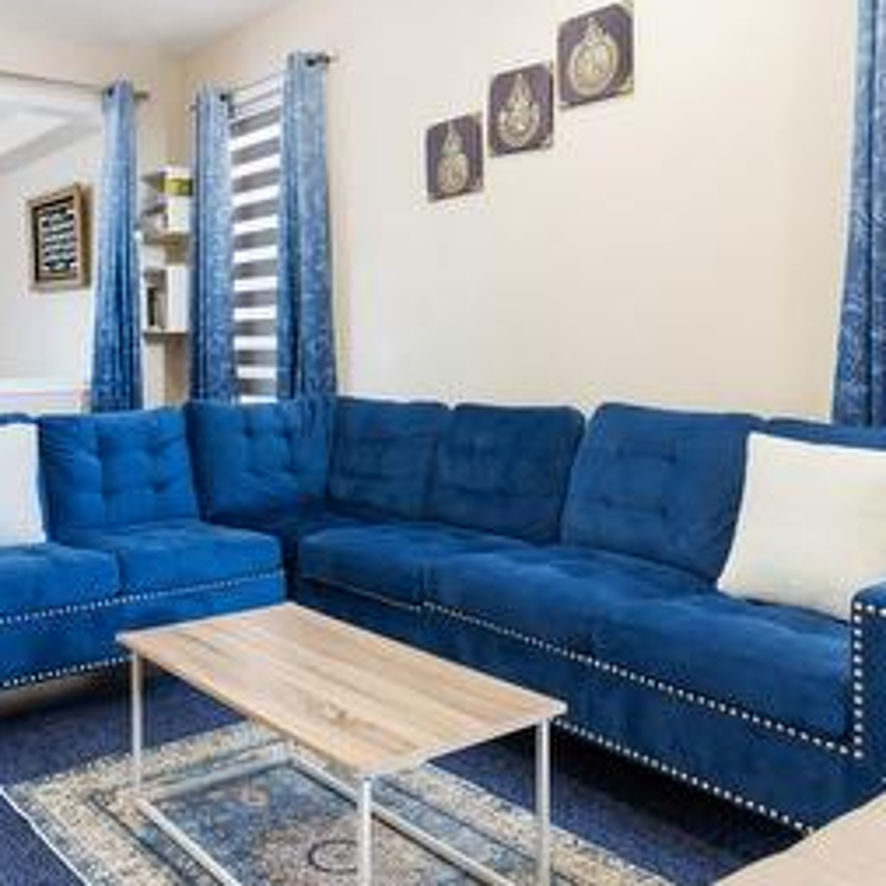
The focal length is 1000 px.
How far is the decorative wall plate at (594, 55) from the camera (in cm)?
327.9
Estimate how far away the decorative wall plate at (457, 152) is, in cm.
383.4
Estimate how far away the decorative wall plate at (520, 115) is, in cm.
356.6
